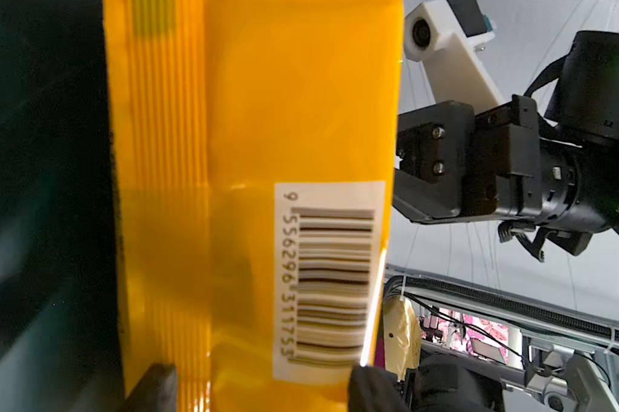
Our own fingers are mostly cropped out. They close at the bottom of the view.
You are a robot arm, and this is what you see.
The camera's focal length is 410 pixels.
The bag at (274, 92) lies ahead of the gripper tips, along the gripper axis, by 1.5 cm.
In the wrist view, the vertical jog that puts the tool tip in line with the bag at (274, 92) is 6.4 cm up.
